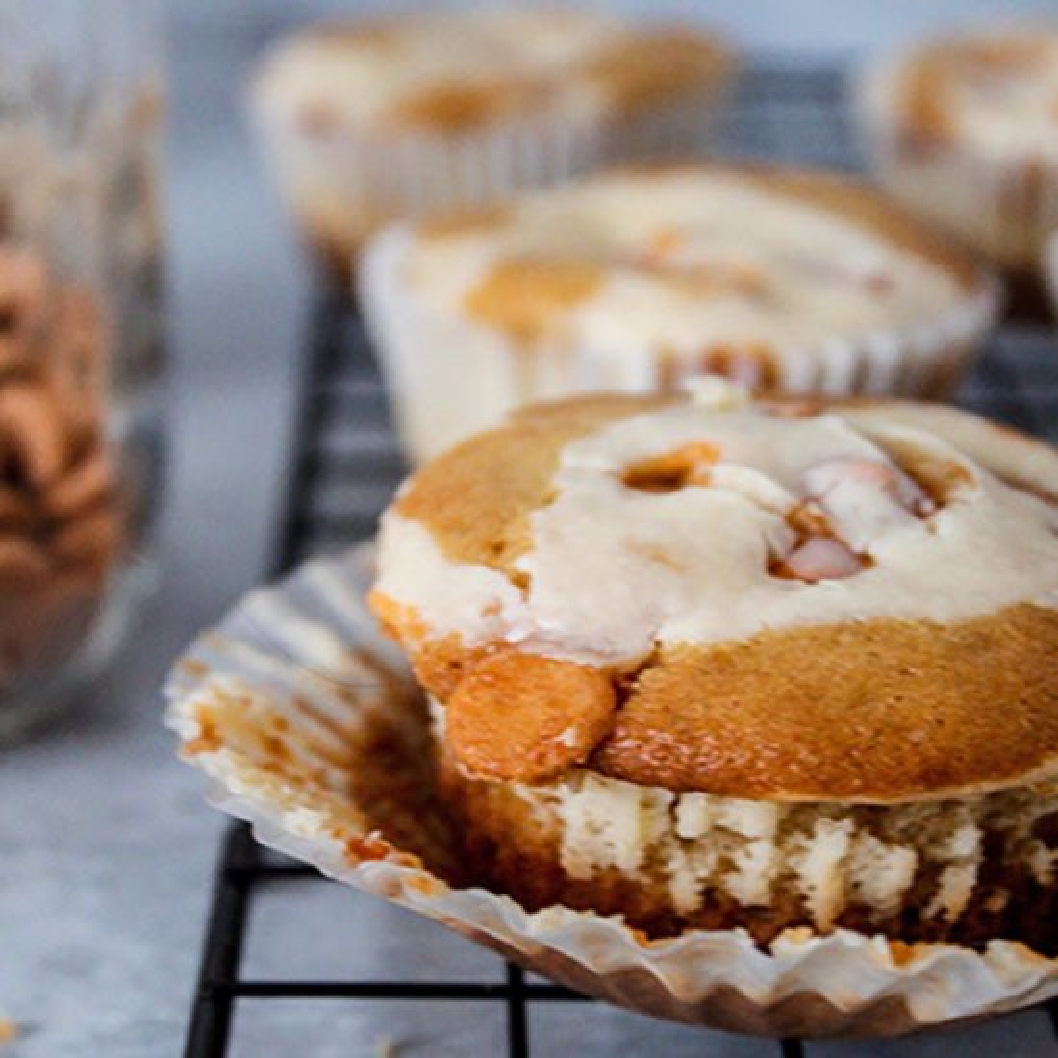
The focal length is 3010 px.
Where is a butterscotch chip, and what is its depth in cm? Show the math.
Position in the image: (528, 716)
Opposite edges: (449, 731), (614, 699)
Size in the image = √((614 - 449)² + (731 - 699)²) = 168 px
Real size ≈ 1.3 cm
Depth = focal length · real size / size in the image = 3010 · 1.3 / 168 = 23.3 cm
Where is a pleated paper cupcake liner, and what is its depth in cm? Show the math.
Position in the image: (510, 376)
Opposite edges: (383, 358), (972, 358)
Size in the image = 972 - 383 = 589 px
Real size ≈ 6.4 cm
Depth = focal length · real size / size in the image = 3010 · 6.4 / 589 = 32.7 cm
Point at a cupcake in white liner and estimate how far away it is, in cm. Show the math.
Position in the image: (666, 297)
Opposite edges: (366, 314), (989, 279)
Size in the image = √((989 - 366)² + (314 - 279)²) = 624 px
Real size ≈ 6.8 cm
Depth = focal length · real size / size in the image = 3010 · 6.8 / 624 = 32.8 cm
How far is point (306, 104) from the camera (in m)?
0.396
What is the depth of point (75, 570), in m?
0.295
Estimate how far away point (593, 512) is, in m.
0.252
